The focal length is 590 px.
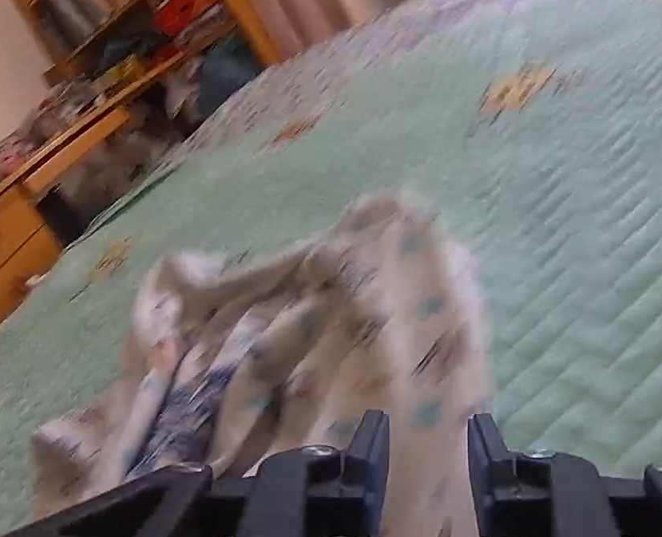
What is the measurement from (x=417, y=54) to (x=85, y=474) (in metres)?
0.73

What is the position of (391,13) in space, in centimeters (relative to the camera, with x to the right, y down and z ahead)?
(14.1, -67.1, 146.5)

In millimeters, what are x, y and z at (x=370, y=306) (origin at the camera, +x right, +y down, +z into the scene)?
(17, 16, 253)

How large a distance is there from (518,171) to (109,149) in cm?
241.2

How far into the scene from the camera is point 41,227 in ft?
5.50

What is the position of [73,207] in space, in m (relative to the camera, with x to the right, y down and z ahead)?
(-0.902, -0.209, 1.928)

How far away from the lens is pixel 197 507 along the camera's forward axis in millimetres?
81

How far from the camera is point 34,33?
2.42 metres

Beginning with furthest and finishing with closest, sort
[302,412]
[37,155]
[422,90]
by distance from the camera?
[37,155] → [422,90] → [302,412]

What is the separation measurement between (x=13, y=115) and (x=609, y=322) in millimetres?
2625

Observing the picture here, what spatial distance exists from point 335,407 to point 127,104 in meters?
2.35

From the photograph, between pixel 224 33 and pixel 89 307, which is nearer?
pixel 89 307

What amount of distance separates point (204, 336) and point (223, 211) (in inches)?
13.22

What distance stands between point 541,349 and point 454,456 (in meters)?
0.07

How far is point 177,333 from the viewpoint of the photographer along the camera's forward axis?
0.36 meters

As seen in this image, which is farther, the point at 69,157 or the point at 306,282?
the point at 69,157

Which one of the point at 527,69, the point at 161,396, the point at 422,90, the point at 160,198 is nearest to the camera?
the point at 161,396

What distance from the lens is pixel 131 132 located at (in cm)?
240.2

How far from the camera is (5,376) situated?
67.4cm

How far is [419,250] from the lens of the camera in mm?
272

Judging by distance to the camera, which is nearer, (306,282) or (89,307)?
(306,282)

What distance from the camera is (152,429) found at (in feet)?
0.92

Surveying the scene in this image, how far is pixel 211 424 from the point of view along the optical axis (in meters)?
0.25
